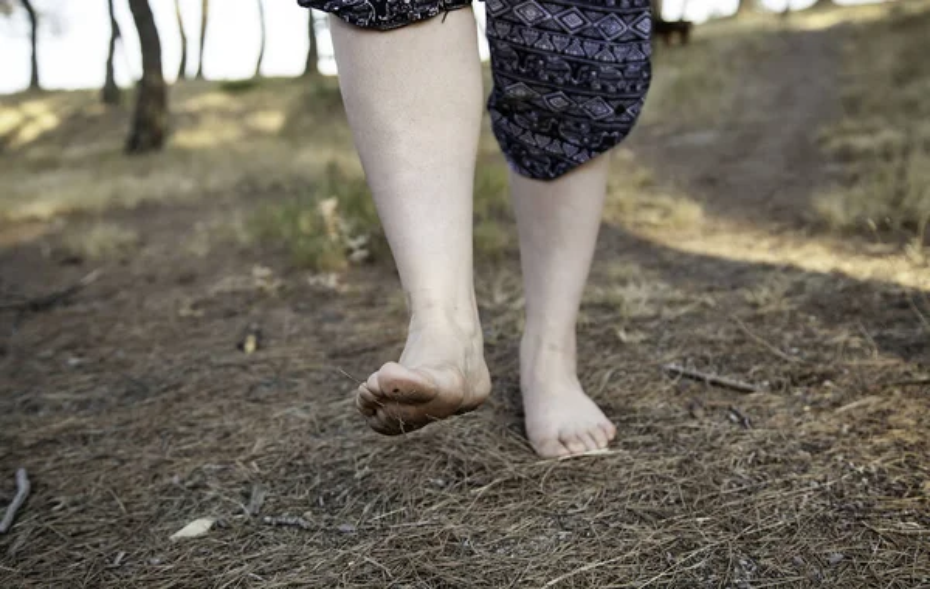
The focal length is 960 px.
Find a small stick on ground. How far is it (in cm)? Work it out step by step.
Pixel: (712, 378)
Edge pixels: (662, 368), (764, 391)
Apparent span = √((764 - 662)² + (391 - 368)²) = 105 px
Real span ≈ 11.0 cm
Depth = focal length × real span / apparent span = 960 × 11.0 / 105 = 100.6 cm
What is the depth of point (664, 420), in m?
0.950
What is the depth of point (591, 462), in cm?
88.5
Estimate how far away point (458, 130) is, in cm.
78.3
